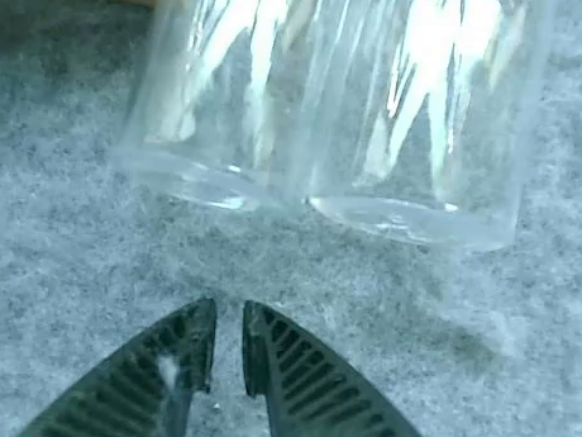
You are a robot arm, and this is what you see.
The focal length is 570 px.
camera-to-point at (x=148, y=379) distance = 10.0 centimetres
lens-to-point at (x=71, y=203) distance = 13.9 centimetres
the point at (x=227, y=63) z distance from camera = 14.5 centimetres
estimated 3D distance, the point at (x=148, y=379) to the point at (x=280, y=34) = 9.1 centimetres
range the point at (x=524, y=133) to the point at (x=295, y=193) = 5.9 centimetres
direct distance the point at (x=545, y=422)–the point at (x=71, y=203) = 12.4 centimetres
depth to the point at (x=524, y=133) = 14.5 centimetres
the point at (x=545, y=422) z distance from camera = 13.6 centimetres
